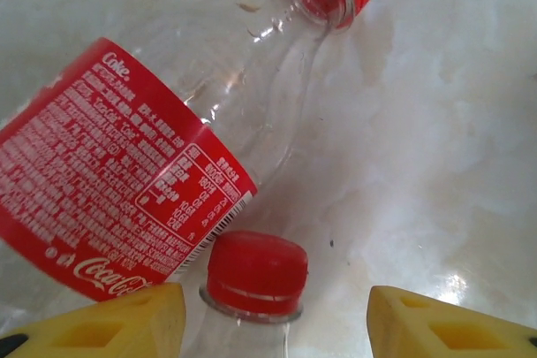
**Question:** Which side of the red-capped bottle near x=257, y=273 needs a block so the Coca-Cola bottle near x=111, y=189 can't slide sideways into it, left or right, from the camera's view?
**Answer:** left

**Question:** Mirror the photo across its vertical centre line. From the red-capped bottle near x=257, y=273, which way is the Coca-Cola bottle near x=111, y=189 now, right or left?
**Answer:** right

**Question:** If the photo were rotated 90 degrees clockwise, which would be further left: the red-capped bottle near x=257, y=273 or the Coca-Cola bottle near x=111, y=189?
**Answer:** the red-capped bottle

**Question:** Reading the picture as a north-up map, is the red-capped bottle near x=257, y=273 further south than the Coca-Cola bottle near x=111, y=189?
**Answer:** yes

